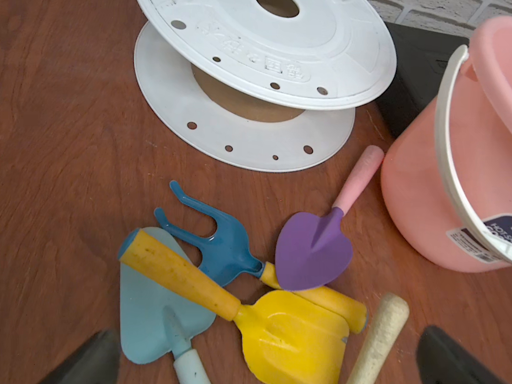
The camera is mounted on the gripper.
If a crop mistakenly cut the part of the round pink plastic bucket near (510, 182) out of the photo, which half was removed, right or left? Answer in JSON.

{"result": "right"}

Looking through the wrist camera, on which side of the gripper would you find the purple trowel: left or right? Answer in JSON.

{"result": "right"}

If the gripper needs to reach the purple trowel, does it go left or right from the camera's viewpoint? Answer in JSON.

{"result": "right"}

